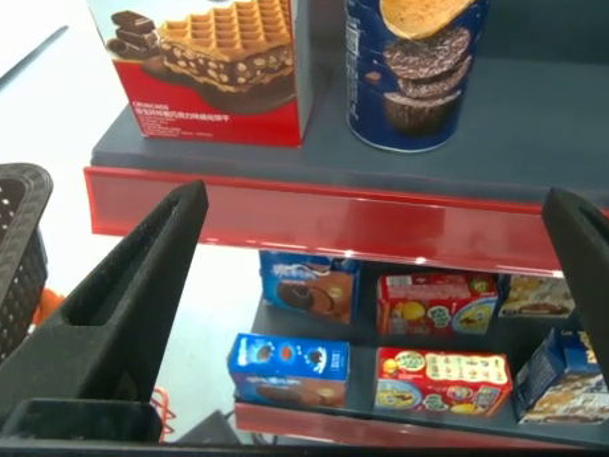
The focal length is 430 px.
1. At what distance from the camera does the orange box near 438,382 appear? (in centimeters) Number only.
46.2
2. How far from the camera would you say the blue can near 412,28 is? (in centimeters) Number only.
19.0
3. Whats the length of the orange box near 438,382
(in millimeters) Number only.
143
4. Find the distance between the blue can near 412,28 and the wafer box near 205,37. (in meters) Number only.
0.093
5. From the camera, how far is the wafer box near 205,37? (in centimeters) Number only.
19.6
